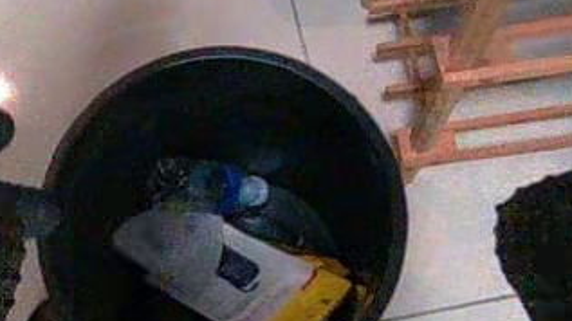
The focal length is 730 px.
To place the bottle at the horizontal centre of the image, should we move it left or right? right
Please say whether the bottle is too wide for gripper fingers that open to 10 cm. Reply YES or NO. NO
which way should the black bin near (96, 181) move sideways to be horizontally centered in the image? one word please. right
